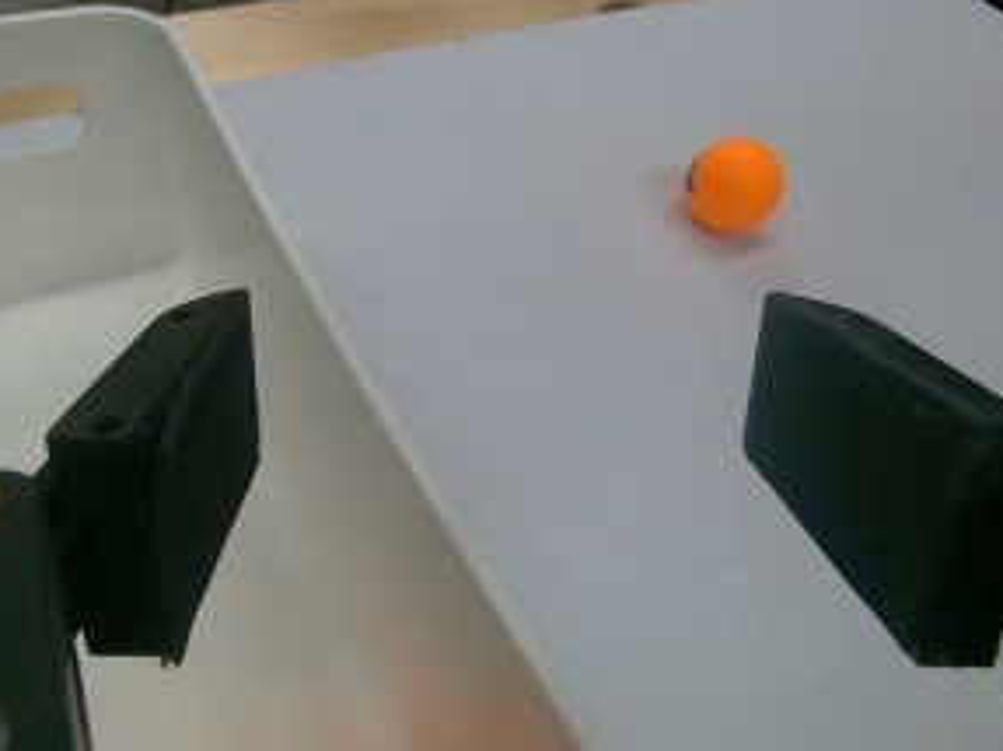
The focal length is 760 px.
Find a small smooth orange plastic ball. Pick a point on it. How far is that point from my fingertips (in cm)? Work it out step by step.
Where the fingertips would meet: at (495, 374), depth ~ 11.2 cm
Small smooth orange plastic ball: at (739, 183), depth ~ 31.7 cm
Forward = object depth - fingertip depth = 31.7 - 11.2 = 20.5 cm
Right of the fingertips ~ 12.2 cm
Down from the fingertips ~ -6.8 cm
Distance = sqrt(forward**2 + right**2 + down**2) = sqrt(20.5**2 + 12.2**2 + (-6.8)**2) = 24.8 cm
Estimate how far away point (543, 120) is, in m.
0.379
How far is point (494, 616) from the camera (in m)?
0.128
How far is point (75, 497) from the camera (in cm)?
6.9
